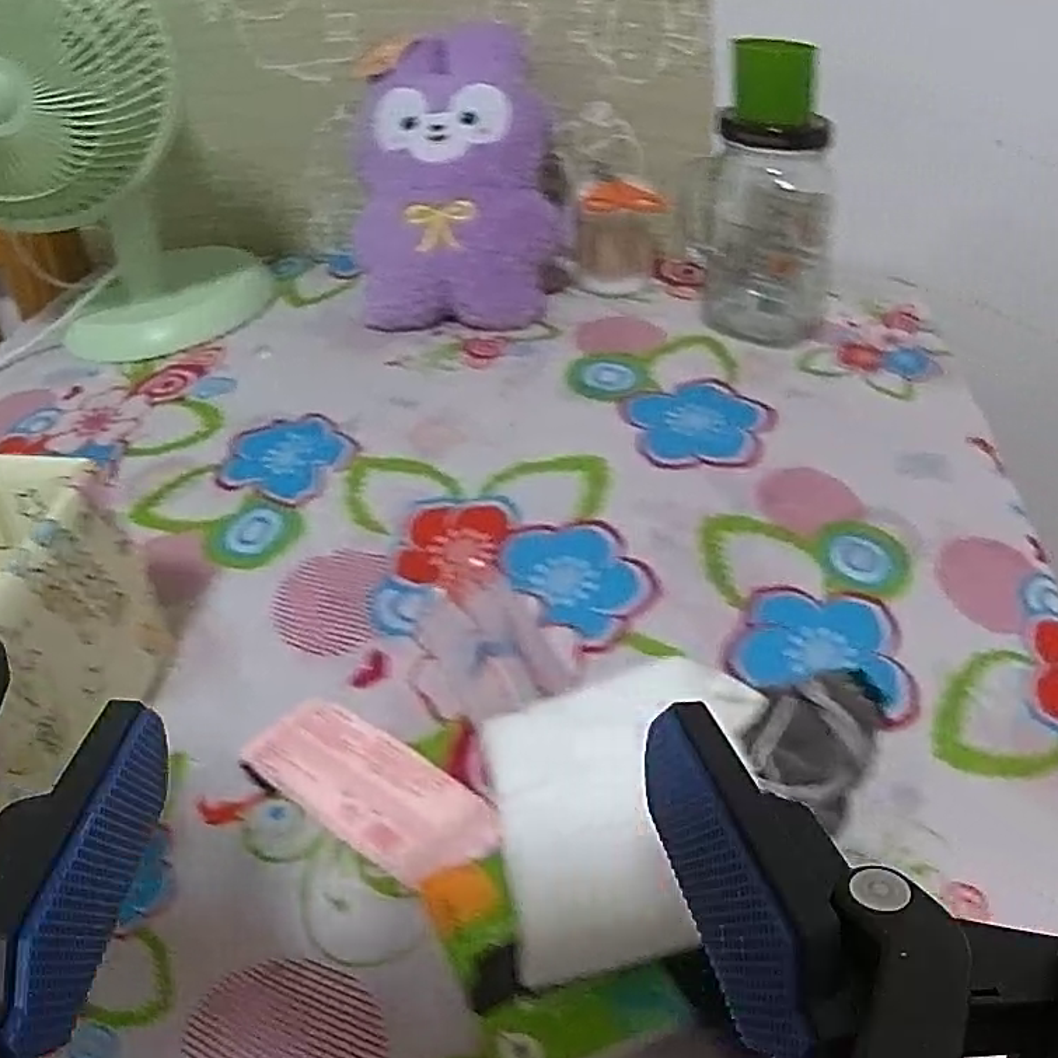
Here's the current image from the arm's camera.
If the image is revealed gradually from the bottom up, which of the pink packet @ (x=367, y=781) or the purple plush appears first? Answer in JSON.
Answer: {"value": "the pink packet"}
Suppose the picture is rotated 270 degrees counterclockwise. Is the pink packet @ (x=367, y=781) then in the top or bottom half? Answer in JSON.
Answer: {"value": "top"}
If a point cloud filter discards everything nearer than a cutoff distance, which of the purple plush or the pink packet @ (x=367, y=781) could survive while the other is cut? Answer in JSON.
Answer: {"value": "the purple plush"}
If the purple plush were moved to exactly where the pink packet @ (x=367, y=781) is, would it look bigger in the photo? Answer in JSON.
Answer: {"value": "yes"}
